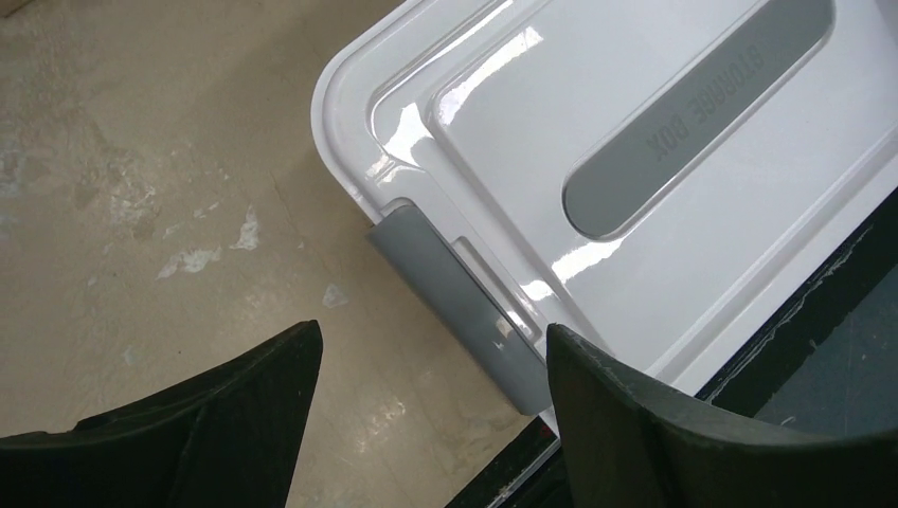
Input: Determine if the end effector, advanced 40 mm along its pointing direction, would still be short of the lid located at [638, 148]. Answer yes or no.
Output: yes
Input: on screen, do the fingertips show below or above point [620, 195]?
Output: below
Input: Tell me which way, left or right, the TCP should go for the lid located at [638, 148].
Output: right
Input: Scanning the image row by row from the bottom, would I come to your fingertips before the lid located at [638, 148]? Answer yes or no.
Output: yes
